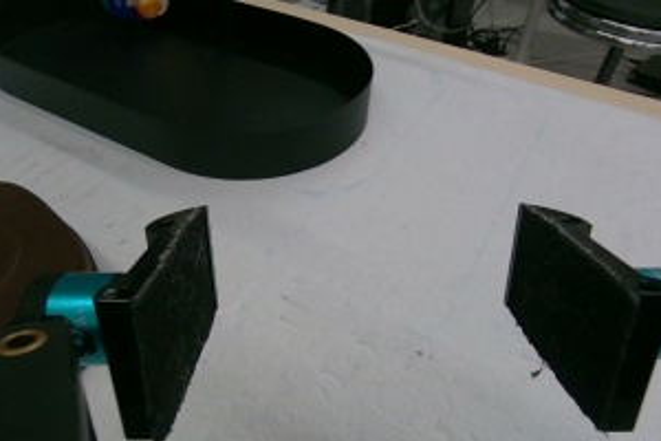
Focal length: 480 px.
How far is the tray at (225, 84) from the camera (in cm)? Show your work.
Actual size ≈ 23.8 cm
Opposite edges: (3, 89), (369, 89)
Size in the image = 369 - 3 = 366 px
Depth = focal length × actual size / size in the image = 480 × 23.8 / 366 = 31.2 cm
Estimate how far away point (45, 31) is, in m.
0.38
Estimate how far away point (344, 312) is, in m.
0.20
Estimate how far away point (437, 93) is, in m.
0.33
